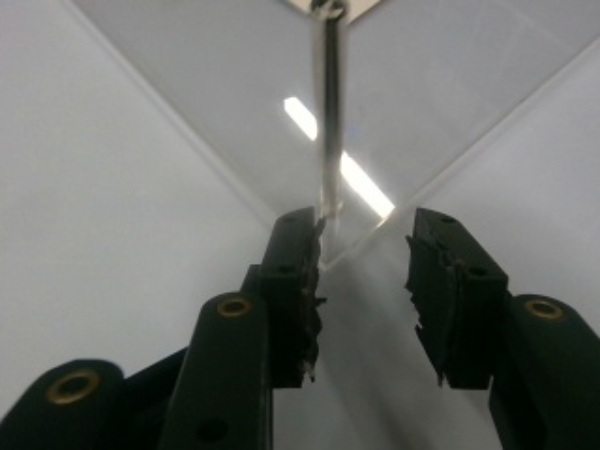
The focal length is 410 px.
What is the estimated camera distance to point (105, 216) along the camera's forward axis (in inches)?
5.10

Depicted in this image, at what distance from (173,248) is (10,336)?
48mm

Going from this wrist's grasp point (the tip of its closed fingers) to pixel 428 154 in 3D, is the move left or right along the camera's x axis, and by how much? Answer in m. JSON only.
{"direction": "right", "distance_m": 0.028}

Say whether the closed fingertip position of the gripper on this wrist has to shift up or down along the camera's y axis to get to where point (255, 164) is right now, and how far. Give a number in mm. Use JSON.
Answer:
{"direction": "up", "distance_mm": 26}

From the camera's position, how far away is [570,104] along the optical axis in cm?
14.1

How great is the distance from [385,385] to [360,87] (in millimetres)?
101

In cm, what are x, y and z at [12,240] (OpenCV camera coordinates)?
(-8.7, 0.5, 12.8)

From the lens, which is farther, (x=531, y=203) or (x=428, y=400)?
(x=531, y=203)

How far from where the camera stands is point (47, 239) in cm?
12.7

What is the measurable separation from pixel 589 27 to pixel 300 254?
0.537 feet

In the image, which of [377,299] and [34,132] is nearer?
[377,299]

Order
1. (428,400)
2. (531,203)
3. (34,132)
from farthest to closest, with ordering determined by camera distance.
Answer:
(34,132) > (531,203) > (428,400)

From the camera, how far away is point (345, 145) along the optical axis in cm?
13.7

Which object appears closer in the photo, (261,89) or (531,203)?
(531,203)

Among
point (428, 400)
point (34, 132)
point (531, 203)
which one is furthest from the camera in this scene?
point (34, 132)

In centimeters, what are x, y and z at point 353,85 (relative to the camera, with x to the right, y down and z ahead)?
(2.0, -5.1, 14.8)

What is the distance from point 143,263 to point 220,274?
0.076 ft

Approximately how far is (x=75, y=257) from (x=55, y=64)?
8.3 centimetres

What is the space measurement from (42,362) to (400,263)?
102 millimetres

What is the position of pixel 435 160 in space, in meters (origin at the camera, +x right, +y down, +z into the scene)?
(0.045, -0.022, 0.133)

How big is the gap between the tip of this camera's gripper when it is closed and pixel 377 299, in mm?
16

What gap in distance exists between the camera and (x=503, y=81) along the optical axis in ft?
0.478

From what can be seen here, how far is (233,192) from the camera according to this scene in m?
0.131

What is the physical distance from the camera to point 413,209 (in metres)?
0.126

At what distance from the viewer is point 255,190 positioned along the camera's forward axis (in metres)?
0.131

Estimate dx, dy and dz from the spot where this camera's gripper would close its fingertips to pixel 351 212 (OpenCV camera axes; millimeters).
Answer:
(1, -10, 14)

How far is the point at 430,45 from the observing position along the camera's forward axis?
0.155 metres
